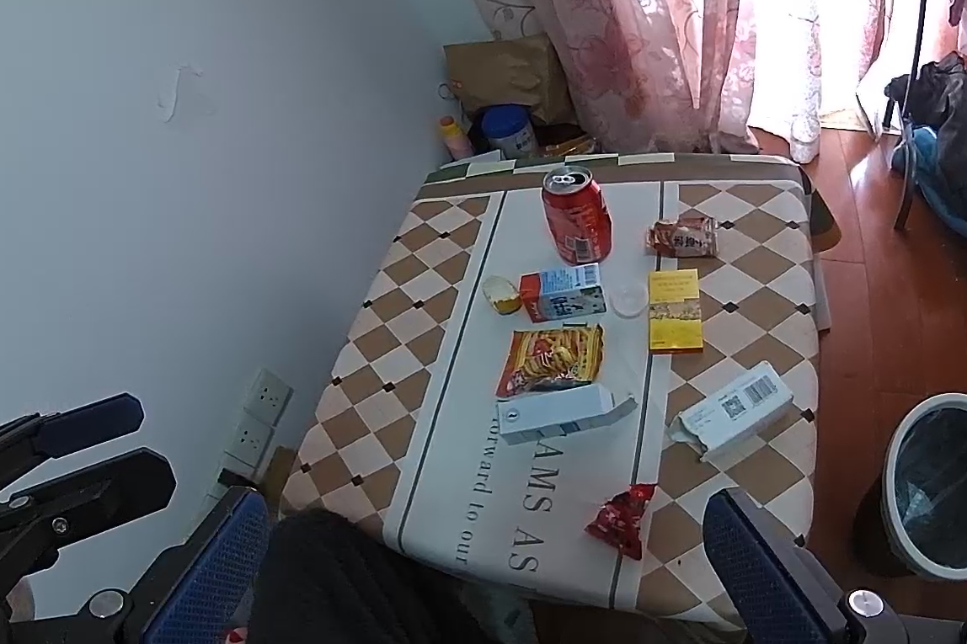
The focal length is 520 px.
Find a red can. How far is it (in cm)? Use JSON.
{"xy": [576, 209], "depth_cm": 53.3}
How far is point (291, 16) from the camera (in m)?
0.838
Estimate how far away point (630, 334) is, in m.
0.536
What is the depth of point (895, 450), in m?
0.489
